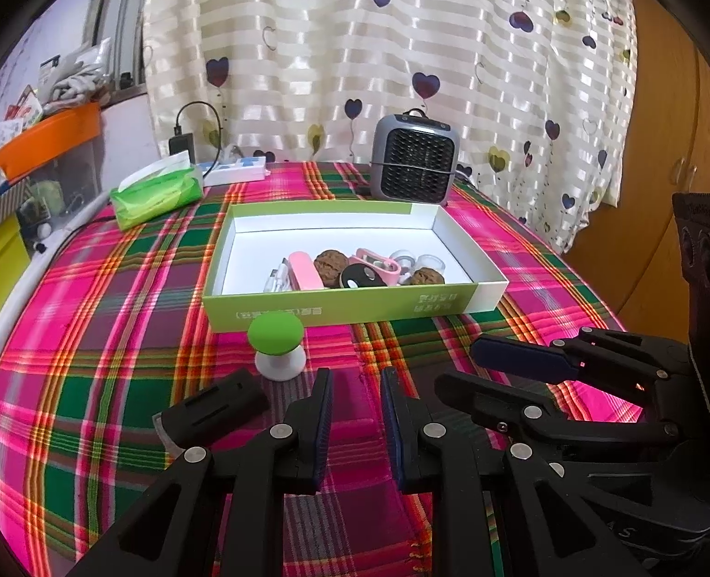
Seen from the camera, point [333, 278] lies at a depth of 222 millimetres.
The distance from the camera to point [148, 161] is 451 millimetres.
From the lens, point [353, 392] is about 167 millimetres away.
From the camera's viewpoint, the closer of point [368, 261] and point [337, 492] is point [337, 492].
Point [121, 218] appears at a camera distance of 272 millimetres.
From where the picture was taken, point [501, 185] is about 678 millimetres away.
